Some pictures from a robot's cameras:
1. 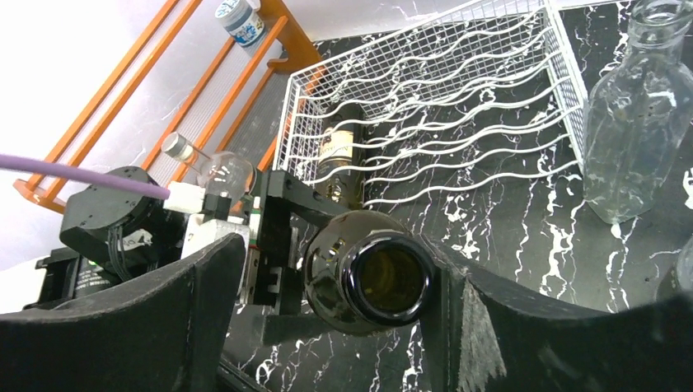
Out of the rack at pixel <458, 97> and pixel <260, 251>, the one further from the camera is the rack at pixel <458, 97>.
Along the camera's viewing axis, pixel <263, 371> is 0.522 m out.
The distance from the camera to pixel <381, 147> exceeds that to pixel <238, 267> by 0.471 m.
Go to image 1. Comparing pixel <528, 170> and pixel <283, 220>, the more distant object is pixel <528, 170>.
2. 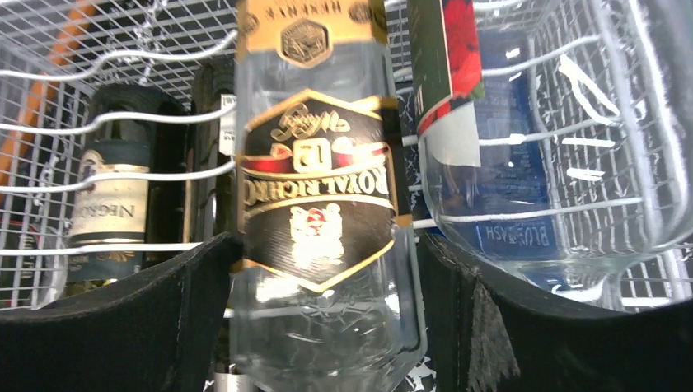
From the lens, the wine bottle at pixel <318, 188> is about 0.122 m away.
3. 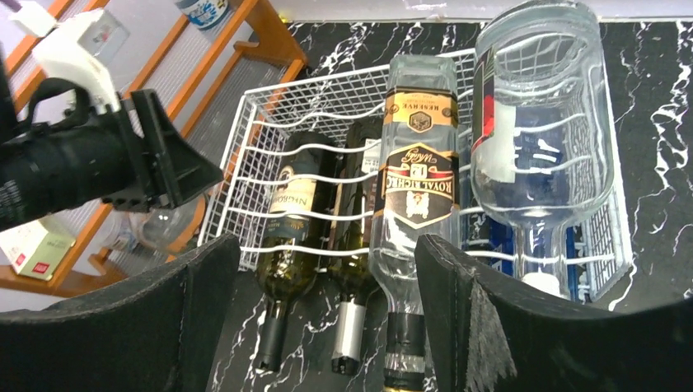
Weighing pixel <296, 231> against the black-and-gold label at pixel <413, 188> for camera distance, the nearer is the black-and-gold label at pixel <413, 188>.
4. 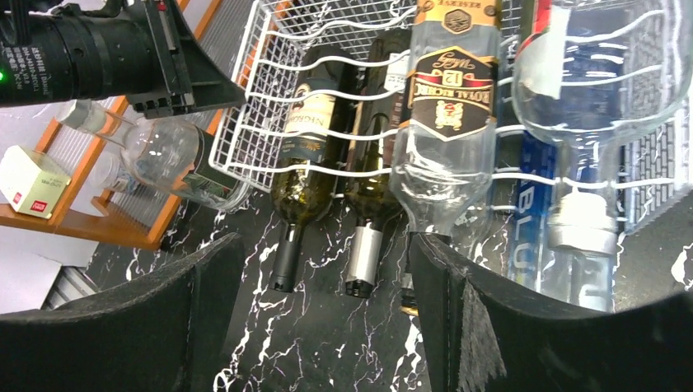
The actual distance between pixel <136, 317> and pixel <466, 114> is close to 0.227 m.
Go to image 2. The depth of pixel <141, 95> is 0.280 m.
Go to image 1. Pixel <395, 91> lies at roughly 0.658 m from the camera.
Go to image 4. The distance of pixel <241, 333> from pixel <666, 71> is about 0.476 m.
